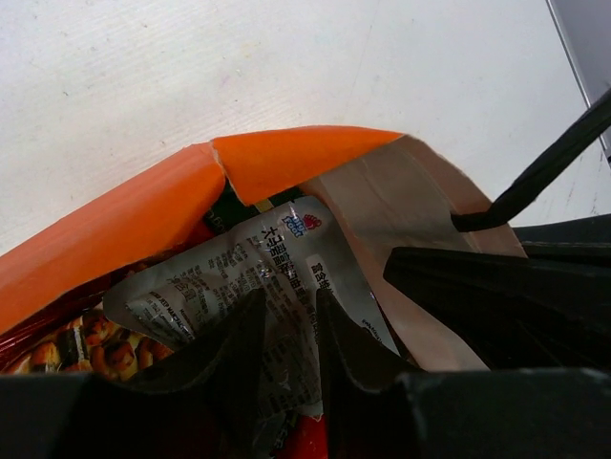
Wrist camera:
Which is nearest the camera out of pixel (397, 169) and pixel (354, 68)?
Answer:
pixel (397, 169)
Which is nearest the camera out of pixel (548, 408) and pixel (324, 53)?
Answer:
pixel (548, 408)
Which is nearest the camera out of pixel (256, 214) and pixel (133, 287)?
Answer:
pixel (133, 287)
